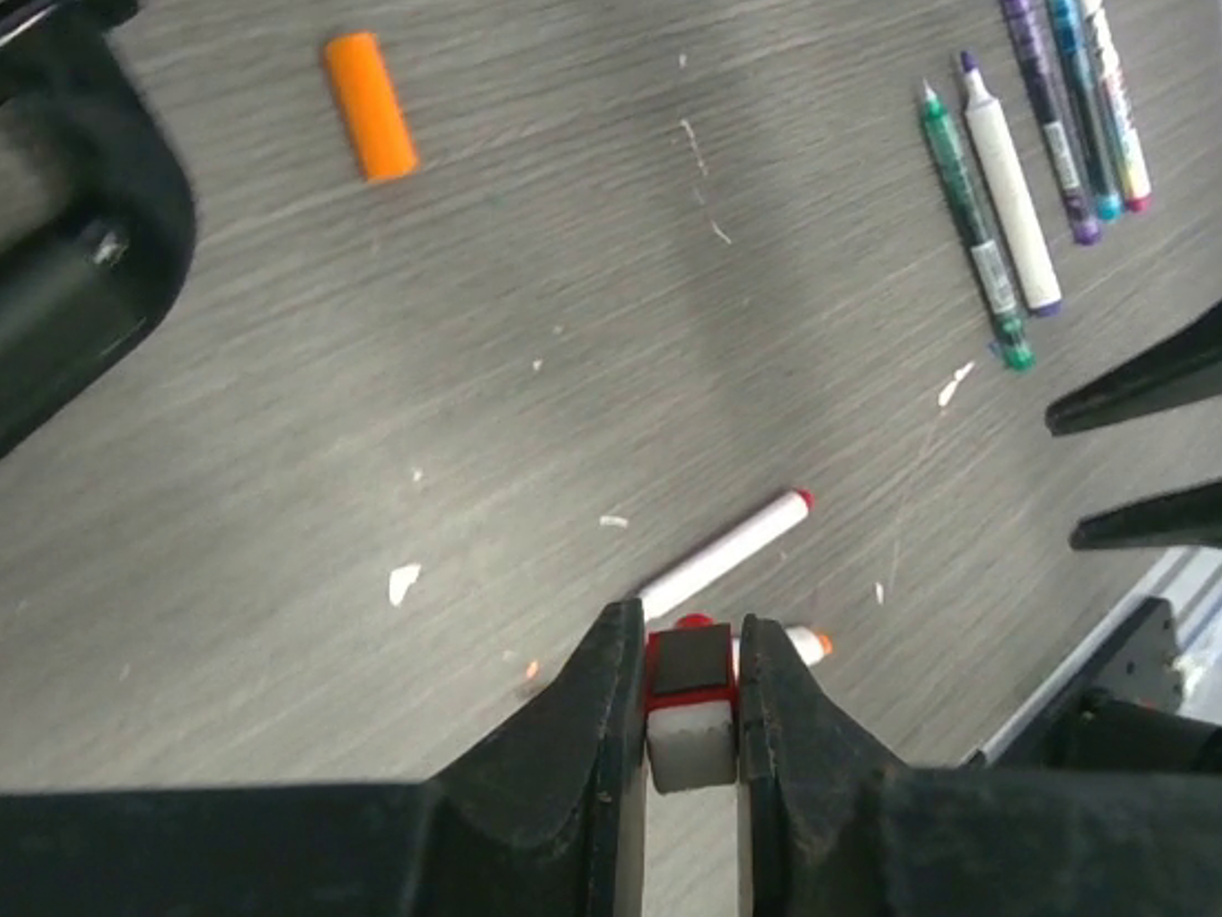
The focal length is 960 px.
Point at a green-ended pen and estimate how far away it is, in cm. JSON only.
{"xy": [941, 134], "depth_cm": 35.1}
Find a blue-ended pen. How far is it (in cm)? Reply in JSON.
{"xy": [1065, 45], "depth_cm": 40.1}
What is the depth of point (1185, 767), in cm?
40.0
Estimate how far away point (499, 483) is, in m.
0.26
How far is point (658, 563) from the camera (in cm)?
29.2
